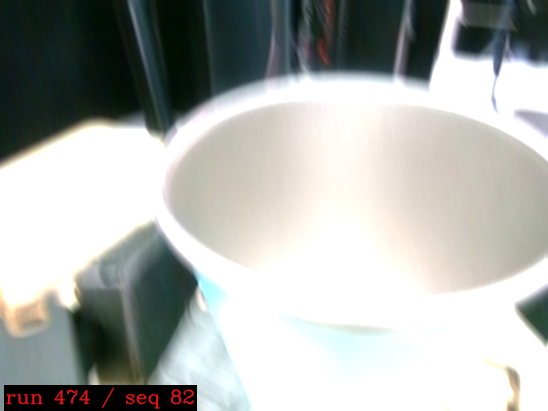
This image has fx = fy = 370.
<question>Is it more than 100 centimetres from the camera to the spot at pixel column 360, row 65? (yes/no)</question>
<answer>yes</answer>
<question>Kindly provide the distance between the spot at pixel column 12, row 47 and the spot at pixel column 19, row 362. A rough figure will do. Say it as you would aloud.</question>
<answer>one hundred thirty-one centimetres</answer>
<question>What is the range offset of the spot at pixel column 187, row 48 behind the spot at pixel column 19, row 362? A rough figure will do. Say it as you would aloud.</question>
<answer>one hundred twenty-seven centimetres</answer>
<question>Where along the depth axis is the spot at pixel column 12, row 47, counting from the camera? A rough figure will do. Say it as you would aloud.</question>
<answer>one hundred eight centimetres</answer>
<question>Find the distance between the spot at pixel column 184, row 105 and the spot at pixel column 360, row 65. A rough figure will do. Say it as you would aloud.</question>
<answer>eighty-five centimetres</answer>
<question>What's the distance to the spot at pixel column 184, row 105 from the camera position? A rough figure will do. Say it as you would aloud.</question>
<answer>one hundred fifty centimetres</answer>
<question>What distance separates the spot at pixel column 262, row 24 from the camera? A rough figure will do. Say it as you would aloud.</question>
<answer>one hundred thirty-three centimetres</answer>
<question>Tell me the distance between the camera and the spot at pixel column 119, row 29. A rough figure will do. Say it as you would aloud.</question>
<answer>one hundred thirty-six centimetres</answer>
